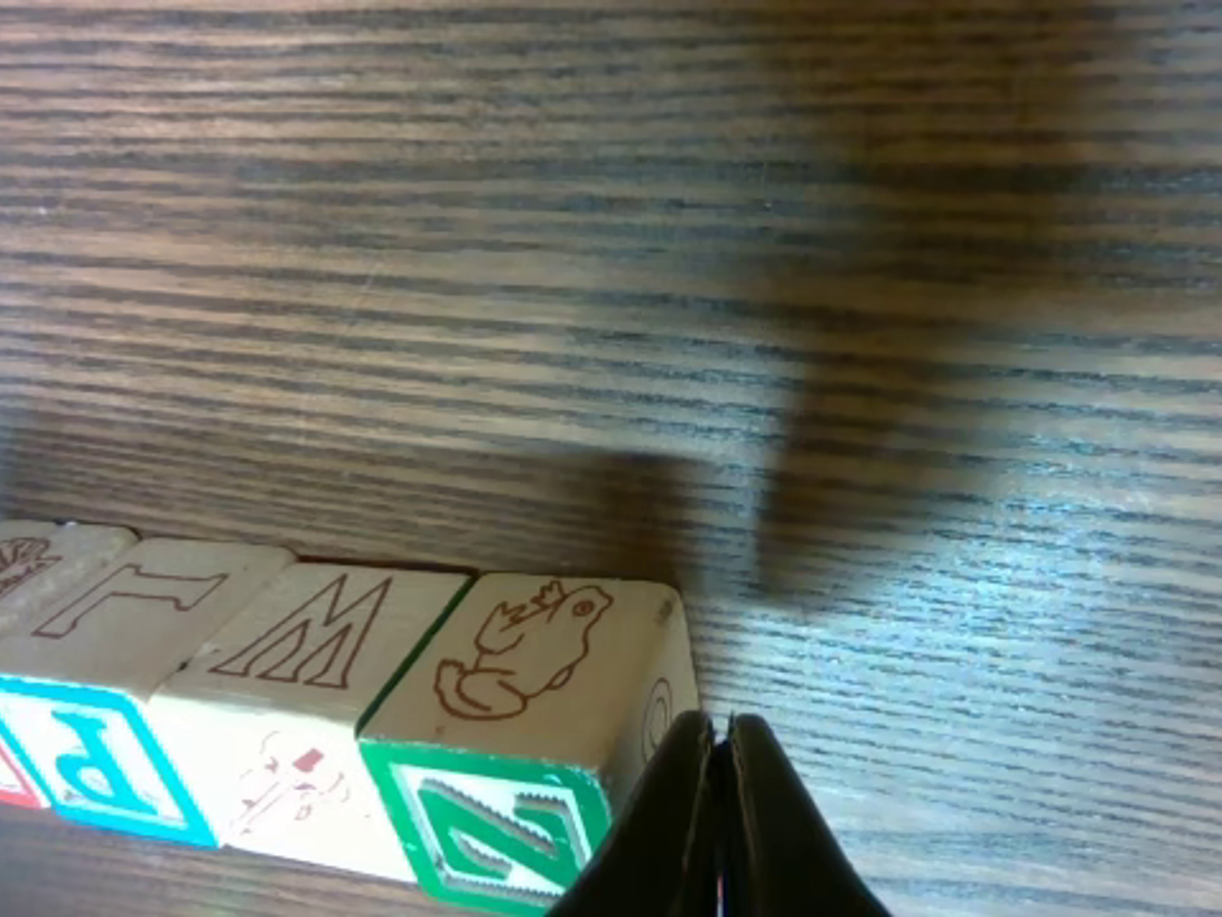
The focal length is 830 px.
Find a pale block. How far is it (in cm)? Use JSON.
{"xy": [64, 683], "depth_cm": 10.2}
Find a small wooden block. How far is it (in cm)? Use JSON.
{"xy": [515, 727], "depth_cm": 9.0}
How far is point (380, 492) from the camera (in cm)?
11.4
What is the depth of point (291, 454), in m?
0.114
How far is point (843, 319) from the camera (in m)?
0.086
